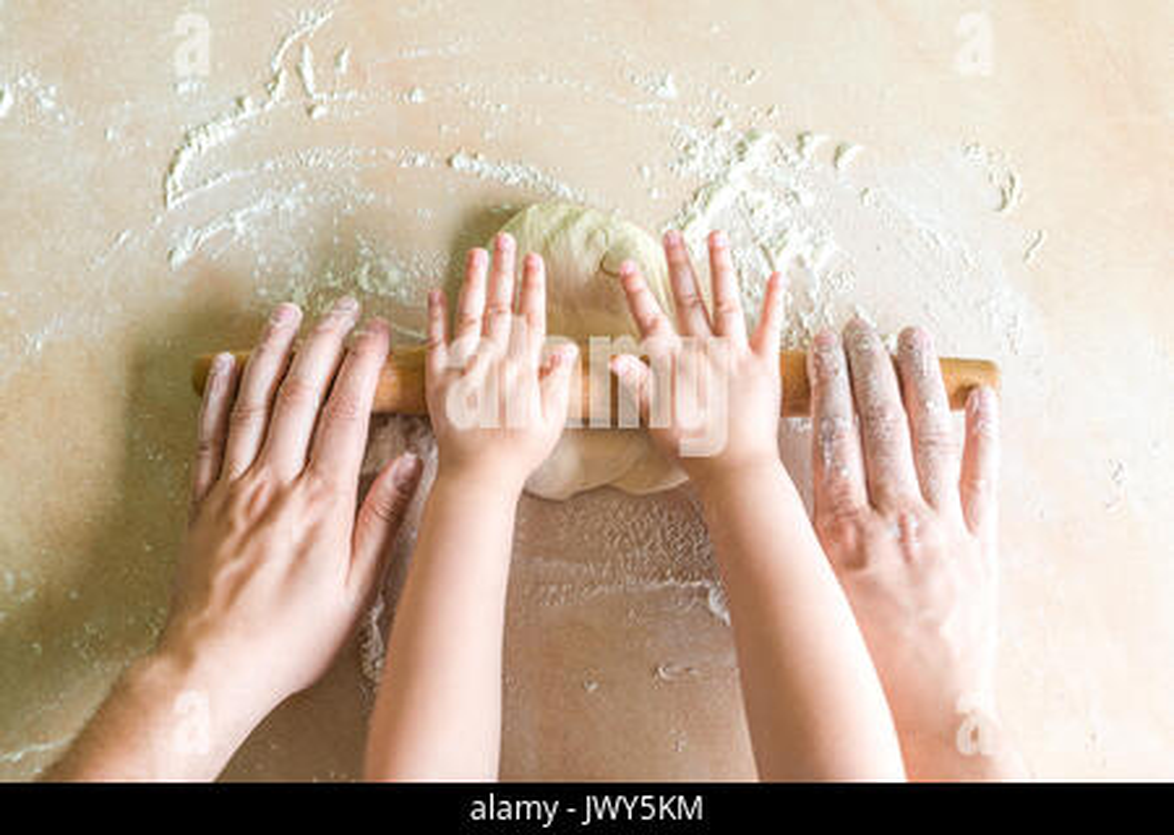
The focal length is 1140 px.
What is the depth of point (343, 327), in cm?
52.7
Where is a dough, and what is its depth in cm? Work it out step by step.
Pixel: (583, 319)
Edge pixels: (580, 207), (609, 484)
Apparent size = √((609 − 580)² + (484 − 207)²) = 279 px
Actual size ≈ 13.1 cm
Depth = focal length × actual size ÷ apparent size = 1140 × 13.1 ÷ 279 = 53.5 cm
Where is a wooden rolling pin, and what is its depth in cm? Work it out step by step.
Pixel: (794, 379)
Edge pixels: (191, 379), (997, 379)
Apparent size = 997 − 191 = 806 px
Actual size ≈ 36.5 cm
Depth = focal length × actual size ÷ apparent size = 1140 × 36.5 ÷ 806 = 51.6 cm
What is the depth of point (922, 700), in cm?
47.4
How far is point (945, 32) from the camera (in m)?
0.61
